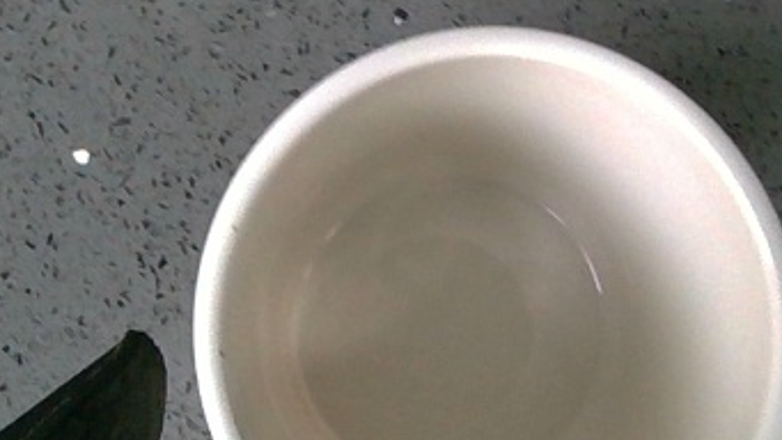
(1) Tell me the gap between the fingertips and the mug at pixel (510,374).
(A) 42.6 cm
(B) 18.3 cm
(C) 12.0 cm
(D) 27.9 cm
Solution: C
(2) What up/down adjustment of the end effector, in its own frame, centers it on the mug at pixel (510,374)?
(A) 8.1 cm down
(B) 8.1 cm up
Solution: A
